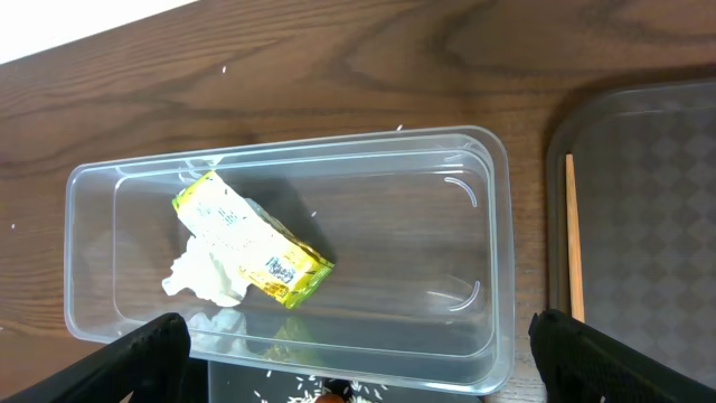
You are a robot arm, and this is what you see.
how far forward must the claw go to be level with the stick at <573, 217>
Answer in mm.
146
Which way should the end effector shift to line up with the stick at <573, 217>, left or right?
right
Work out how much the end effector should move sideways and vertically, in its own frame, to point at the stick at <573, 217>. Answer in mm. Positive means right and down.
(146, 46)
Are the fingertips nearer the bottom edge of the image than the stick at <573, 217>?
yes
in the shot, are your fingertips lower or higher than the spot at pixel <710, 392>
higher
